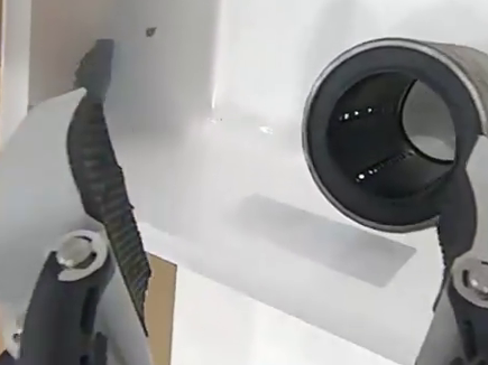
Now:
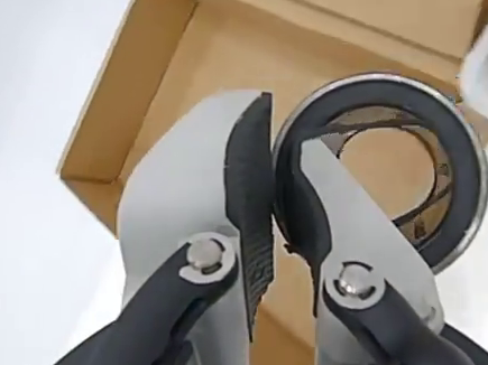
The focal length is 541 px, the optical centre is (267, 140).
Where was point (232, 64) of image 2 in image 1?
out of view
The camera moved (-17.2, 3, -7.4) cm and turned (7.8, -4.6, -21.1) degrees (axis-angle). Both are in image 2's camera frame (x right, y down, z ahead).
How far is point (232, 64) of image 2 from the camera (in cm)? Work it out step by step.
Match in image 1: out of view, so can't triangulate
Depth by eye ≈ 47.5 cm
